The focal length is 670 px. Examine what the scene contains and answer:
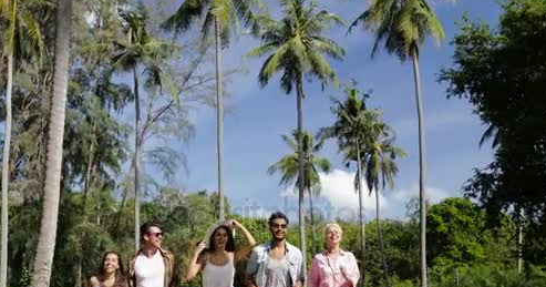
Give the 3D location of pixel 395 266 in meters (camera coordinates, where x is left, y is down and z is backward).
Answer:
(-7.70, 7.70, -41.82)

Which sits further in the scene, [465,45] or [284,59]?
[284,59]

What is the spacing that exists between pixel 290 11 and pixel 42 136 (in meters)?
12.6

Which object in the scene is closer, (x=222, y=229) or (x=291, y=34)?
(x=222, y=229)

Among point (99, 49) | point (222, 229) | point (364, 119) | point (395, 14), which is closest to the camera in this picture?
point (222, 229)

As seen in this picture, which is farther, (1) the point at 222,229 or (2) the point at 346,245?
(2) the point at 346,245

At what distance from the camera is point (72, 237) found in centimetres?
3064

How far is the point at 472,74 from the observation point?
71.9 ft

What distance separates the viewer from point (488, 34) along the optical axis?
22.1m

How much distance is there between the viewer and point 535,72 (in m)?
19.9

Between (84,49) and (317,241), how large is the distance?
21445 millimetres

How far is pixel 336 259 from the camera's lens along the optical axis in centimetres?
681

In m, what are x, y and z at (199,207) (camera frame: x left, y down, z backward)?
(3.75, 3.29, -34.02)

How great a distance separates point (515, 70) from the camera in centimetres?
2030

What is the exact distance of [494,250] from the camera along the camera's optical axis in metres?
40.1

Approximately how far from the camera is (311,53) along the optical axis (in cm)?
3066

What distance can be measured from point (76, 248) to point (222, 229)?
2621cm

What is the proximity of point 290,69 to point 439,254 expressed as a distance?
1631cm

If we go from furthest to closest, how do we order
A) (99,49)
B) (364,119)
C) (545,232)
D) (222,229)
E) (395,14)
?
(364,119) → (99,49) → (395,14) → (545,232) → (222,229)

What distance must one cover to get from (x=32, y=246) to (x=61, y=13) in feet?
69.8

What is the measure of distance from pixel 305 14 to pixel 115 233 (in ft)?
47.1

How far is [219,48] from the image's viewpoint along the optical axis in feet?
87.7

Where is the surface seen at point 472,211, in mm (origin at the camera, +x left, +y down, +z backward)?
(-11920, 4041, -40035)
